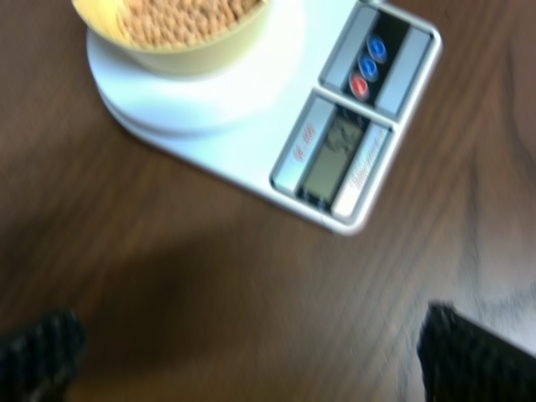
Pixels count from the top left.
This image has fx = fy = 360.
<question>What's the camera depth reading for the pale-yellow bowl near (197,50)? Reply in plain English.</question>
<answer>The pale-yellow bowl near (197,50) has a depth from the camera of 17.7 cm.</answer>
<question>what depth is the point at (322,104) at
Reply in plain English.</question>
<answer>From the viewpoint of this photo, the point at (322,104) is 22.9 cm away.</answer>
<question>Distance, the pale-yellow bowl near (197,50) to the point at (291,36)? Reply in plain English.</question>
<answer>The 3D distance between the pale-yellow bowl near (197,50) and the point at (291,36) comes to 7.7 cm.</answer>
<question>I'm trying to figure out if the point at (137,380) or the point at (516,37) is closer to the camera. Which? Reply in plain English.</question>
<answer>Of the point at (516,37) and the point at (137,380), the one nearer the lens is the point at (137,380).</answer>
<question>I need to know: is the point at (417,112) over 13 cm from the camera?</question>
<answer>yes</answer>
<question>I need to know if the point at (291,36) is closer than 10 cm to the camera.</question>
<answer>no</answer>
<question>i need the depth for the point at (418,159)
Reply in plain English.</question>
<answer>Relative to the camera, the point at (418,159) sits at a depth of 23.8 cm.</answer>
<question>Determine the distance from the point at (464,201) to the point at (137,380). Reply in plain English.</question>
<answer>Taking depth into account, the point at (464,201) and the point at (137,380) are 23.1 cm apart.</answer>
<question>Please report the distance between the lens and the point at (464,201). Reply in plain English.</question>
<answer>The range from the camera to the point at (464,201) is 23.0 cm.</answer>
